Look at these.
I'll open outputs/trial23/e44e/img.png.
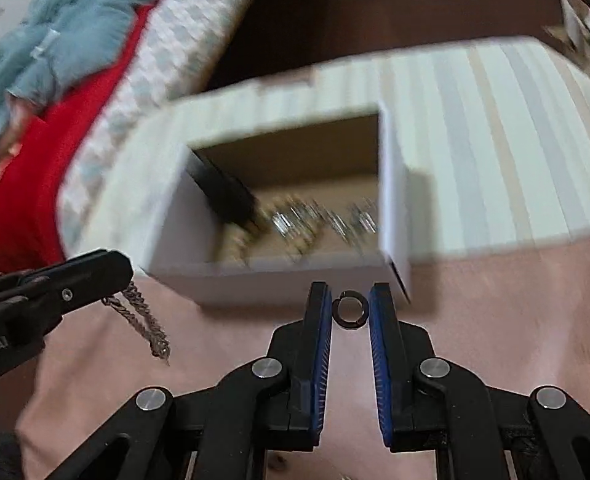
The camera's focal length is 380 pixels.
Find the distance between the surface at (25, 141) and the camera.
61.8 cm
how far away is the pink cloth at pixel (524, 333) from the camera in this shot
20.3 cm
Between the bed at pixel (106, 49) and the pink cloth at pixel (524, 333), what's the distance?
79.7 cm
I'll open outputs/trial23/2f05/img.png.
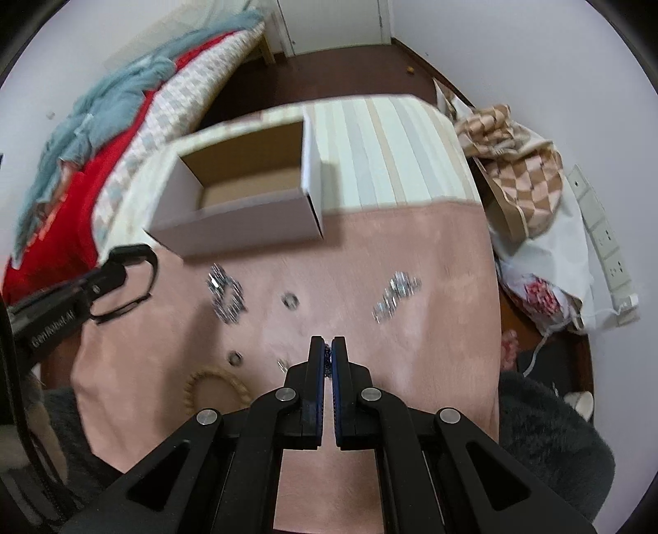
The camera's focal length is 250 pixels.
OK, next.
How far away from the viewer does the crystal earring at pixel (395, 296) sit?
21.8 cm
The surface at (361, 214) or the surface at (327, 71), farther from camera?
The surface at (327, 71)
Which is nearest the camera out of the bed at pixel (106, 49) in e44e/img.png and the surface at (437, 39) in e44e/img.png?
The bed at pixel (106, 49) in e44e/img.png
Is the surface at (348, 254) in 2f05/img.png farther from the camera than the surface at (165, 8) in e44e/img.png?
Nope
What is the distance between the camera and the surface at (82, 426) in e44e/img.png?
30.0 cm
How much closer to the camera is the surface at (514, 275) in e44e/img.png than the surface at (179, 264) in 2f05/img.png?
5.0 cm
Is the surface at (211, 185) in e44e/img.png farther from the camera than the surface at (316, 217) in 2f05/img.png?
Yep
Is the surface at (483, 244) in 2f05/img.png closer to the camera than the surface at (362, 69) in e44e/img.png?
Yep
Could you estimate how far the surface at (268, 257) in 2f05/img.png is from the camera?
25.4 cm
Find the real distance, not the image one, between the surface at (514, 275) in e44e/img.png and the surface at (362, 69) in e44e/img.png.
28.0 cm
